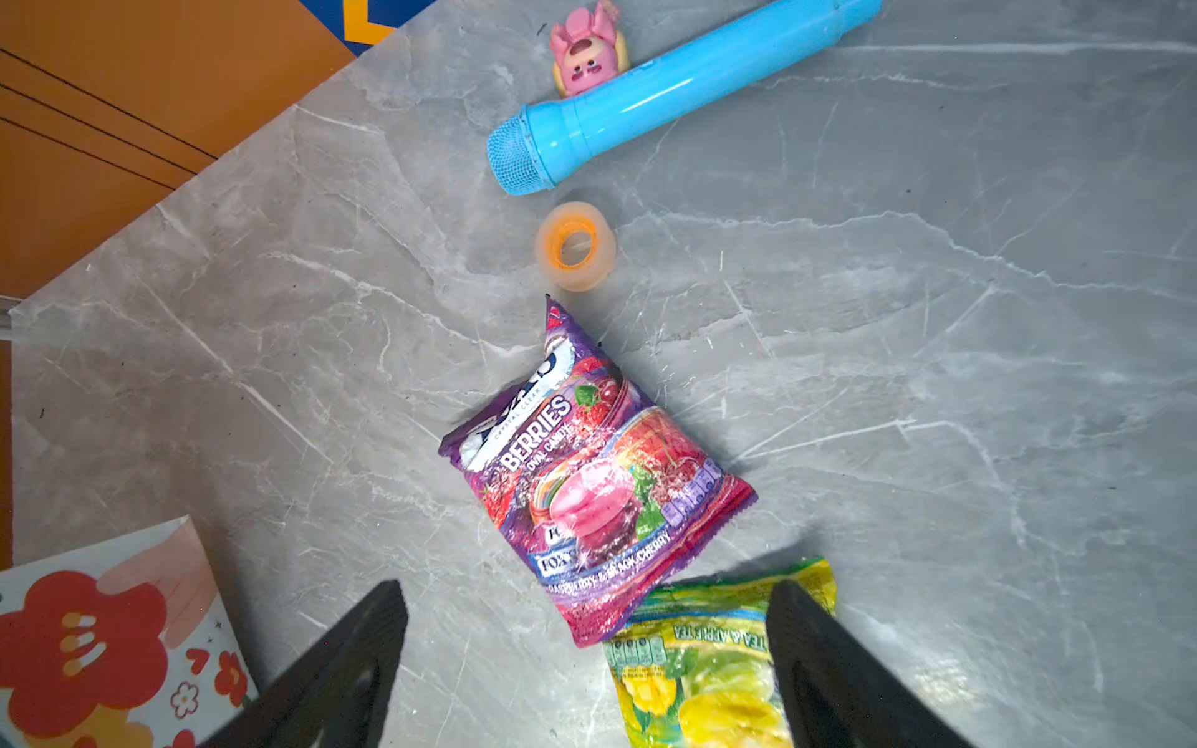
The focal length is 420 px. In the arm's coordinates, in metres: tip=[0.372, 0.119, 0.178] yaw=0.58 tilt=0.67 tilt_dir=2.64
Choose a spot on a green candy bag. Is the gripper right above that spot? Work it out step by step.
Green candy bag: at (706, 674)
Spot straight below the gripper: (672, 492)
Error right in the image ≈ 0.015 m
Error up in the image ≈ -0.085 m
Image right, in the arm's axes = (cos(yaw), sin(yaw)) = (cos(0.58), sin(0.58)) = (0.836, 0.548)
Image up, in the arm's axes = (-sin(yaw), cos(yaw)) = (-0.548, 0.836)
Move = error right * image right + error up * image up = 0.015 * (0.836, 0.548) + (-0.085) * (-0.548, 0.836) = (0.059, -0.063) m
Goal = tip + move = (0.372, 0.119) + (0.059, -0.063) = (0.431, 0.056) m
Length of the move = sqrt(0.059^2 + (-0.063)^2) = 0.086 m
Lined up (within 0.02 m)? 0.086 >= 0.02, so no
